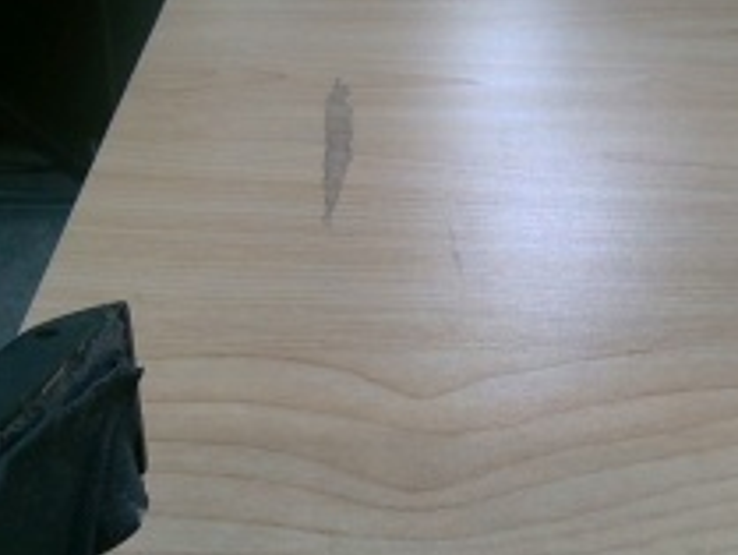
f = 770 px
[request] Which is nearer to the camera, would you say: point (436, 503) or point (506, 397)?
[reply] point (436, 503)
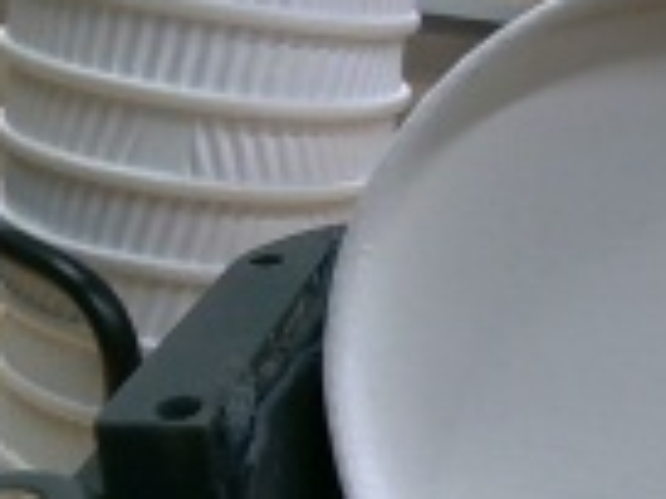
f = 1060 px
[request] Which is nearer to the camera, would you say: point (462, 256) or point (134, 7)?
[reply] point (462, 256)
